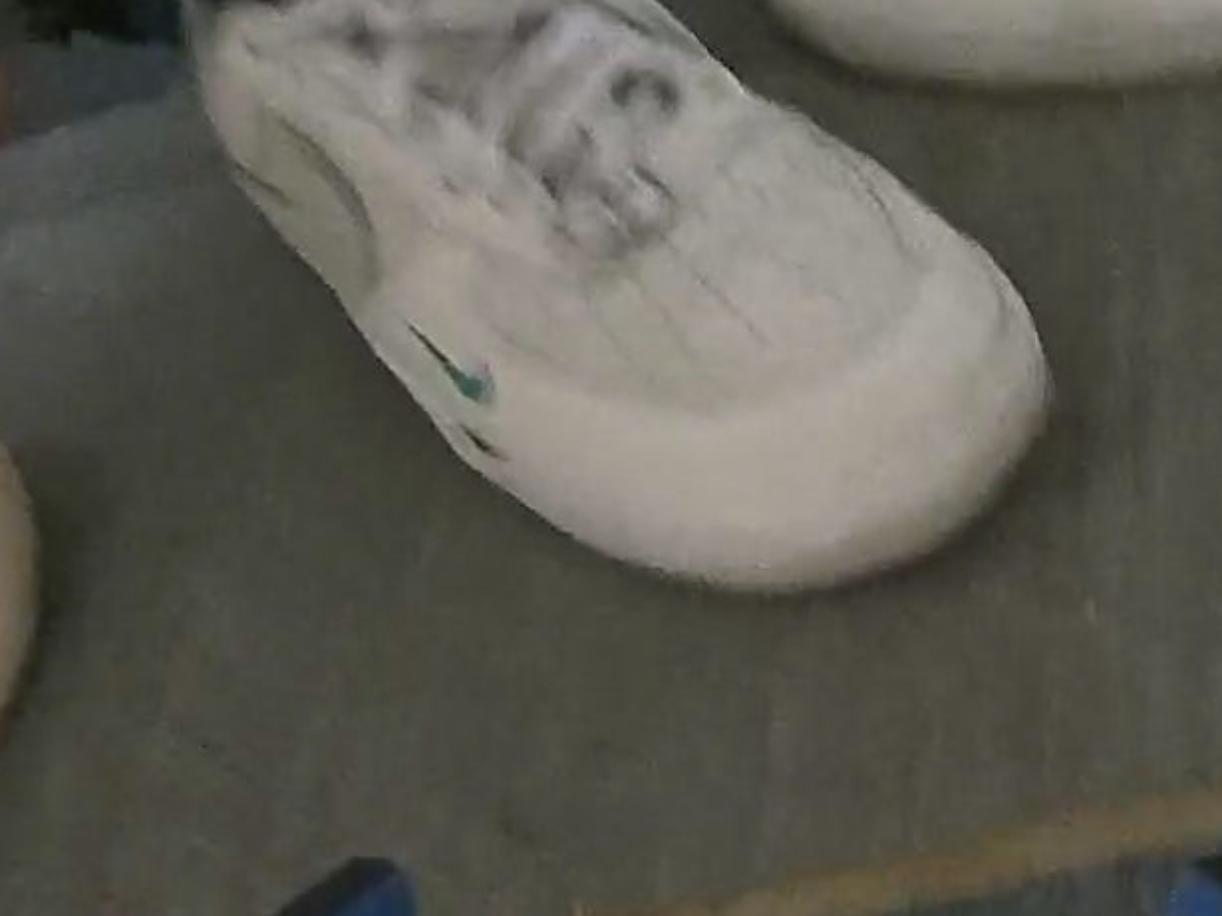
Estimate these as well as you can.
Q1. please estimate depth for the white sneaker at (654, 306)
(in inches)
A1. approximately 11.7 inches

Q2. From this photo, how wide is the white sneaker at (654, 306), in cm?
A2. approximately 10.4 centimeters

